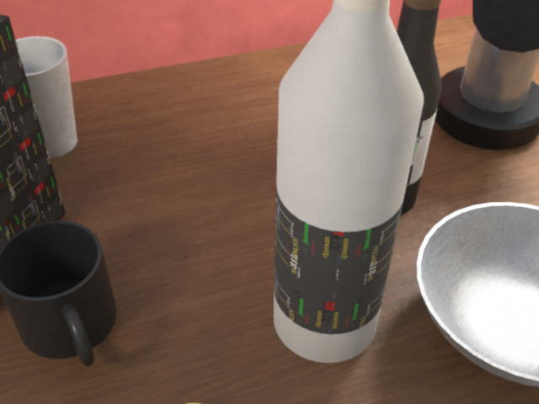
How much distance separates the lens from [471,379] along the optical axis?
0.535 metres

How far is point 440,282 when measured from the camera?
0.578 meters

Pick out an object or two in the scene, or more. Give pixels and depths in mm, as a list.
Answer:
- mug (54, 272): 584 mm

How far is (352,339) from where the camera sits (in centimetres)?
52.7

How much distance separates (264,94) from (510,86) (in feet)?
0.906

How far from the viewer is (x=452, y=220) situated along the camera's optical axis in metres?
0.586

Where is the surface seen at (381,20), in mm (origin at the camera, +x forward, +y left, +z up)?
(365, -61, 98)

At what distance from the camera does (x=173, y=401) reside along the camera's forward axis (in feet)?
1.700

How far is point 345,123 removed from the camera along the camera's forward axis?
0.379 meters

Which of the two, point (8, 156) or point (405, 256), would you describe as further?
point (405, 256)

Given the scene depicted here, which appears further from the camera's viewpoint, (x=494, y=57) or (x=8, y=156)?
(x=494, y=57)

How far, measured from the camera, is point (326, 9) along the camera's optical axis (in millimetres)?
1146

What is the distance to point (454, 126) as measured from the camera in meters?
0.736

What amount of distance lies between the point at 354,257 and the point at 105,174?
34.2cm

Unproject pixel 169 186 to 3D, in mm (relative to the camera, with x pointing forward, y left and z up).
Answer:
(689, 102, 16)

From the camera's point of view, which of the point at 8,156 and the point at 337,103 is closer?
the point at 337,103

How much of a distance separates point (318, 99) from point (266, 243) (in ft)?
0.897

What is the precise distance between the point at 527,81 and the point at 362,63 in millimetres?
407
